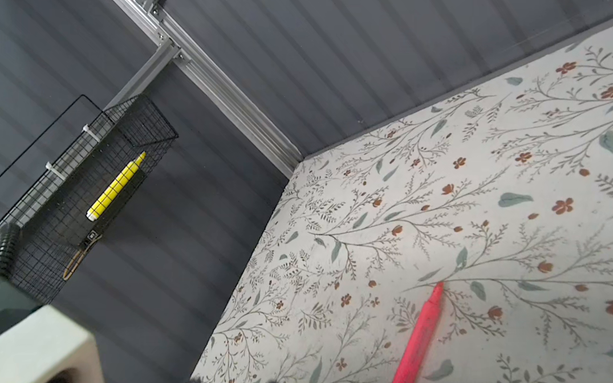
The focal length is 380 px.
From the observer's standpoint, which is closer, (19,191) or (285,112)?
(19,191)

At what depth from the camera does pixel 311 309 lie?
52.9cm

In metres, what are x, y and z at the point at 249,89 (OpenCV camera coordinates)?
(-0.133, -0.214, 0.845)

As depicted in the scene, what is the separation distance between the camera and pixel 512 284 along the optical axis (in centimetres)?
37.3

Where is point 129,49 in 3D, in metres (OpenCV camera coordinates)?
(-0.360, -0.271, 0.720)

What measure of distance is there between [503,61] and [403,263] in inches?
13.26

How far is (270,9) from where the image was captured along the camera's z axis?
679mm

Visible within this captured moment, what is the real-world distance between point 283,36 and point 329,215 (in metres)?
0.322

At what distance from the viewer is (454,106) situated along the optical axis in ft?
1.992

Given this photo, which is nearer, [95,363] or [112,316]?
[95,363]

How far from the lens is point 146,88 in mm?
710

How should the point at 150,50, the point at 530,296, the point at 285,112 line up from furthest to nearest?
the point at 285,112 > the point at 150,50 > the point at 530,296

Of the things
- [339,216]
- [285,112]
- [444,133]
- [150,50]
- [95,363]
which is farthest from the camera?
[285,112]

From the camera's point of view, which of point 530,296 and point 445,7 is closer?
point 530,296

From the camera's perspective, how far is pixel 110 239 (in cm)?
62.5

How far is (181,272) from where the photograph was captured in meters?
0.702

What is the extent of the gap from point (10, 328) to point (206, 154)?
72.4 centimetres

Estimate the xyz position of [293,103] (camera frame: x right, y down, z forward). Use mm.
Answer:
(-36, -177, 828)

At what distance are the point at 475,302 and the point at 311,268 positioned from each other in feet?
0.839

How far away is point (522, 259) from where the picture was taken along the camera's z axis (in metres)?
0.383

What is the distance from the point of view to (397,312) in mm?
435

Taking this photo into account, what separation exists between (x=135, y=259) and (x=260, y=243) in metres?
0.243

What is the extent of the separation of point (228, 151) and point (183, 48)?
0.230m
